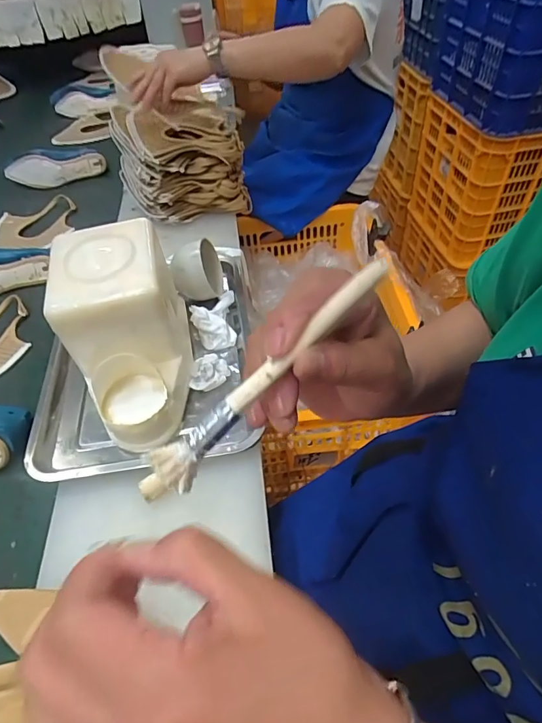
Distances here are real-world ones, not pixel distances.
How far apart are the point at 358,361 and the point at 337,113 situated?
1.03m

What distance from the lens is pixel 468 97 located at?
1.27 m

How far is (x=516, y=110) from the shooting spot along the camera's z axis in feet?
3.75

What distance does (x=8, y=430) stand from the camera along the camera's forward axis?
588 mm

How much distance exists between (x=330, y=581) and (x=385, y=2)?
1.06 metres

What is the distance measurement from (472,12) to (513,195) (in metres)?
0.45

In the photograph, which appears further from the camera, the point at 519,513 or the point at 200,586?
the point at 519,513

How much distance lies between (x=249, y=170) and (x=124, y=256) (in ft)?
2.47

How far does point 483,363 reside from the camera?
0.953 ft

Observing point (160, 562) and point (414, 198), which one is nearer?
point (160, 562)

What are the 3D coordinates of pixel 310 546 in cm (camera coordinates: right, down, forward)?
(4.5, 21.6, 51.1)

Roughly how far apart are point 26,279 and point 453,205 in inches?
48.89

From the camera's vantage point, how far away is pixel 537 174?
50.03 inches

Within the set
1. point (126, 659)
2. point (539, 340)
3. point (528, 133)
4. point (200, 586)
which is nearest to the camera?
point (126, 659)

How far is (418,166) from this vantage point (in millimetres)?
1674

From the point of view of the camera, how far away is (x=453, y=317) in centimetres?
40.6

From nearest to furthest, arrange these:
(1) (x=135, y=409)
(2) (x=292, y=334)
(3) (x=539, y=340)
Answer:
(2) (x=292, y=334) → (3) (x=539, y=340) → (1) (x=135, y=409)

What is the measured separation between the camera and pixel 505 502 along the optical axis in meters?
0.24

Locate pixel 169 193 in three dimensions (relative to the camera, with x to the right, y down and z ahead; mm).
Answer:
(-200, -325, 886)

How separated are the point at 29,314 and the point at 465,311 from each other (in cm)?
75.3

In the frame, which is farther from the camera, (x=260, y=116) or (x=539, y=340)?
(x=260, y=116)

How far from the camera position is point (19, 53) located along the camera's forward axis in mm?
1786

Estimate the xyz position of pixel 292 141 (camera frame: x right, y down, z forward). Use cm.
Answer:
(5.1, -53.2, 112.2)
